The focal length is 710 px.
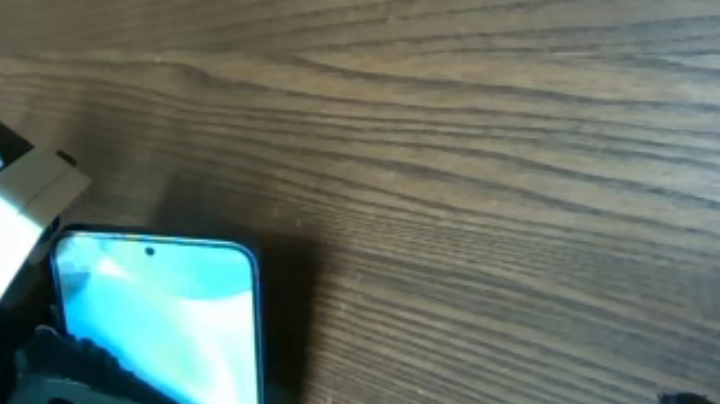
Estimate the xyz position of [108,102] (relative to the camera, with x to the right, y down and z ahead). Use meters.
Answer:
(-0.132, -0.052, 0.363)

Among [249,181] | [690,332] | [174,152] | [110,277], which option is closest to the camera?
[690,332]

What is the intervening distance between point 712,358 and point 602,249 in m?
0.04

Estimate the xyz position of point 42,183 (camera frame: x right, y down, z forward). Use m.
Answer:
(-0.105, -0.006, 0.230)

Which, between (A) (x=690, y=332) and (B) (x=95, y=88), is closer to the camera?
(A) (x=690, y=332)

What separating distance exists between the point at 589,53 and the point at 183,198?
0.636 ft

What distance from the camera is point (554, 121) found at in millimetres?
223

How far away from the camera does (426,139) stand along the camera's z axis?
0.25m

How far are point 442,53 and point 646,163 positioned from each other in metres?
0.08

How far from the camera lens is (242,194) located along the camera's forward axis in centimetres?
30.5

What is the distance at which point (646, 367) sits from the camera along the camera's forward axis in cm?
21.0

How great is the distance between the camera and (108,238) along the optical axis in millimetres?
247

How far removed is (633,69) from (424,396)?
0.13m

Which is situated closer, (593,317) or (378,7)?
(593,317)

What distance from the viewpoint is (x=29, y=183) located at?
0.23m

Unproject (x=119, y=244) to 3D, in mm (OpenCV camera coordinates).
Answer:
(-85, 15, 247)

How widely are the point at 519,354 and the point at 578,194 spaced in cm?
5.5

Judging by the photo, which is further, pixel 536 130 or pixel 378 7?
pixel 378 7

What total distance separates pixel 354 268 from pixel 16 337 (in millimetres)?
125

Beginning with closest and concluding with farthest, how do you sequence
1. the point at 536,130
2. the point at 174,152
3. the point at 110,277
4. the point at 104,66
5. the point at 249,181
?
the point at 536,130
the point at 110,277
the point at 249,181
the point at 174,152
the point at 104,66

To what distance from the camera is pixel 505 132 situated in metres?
0.23

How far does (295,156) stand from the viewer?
0.941 ft

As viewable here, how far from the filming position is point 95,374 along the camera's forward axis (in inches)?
10.00
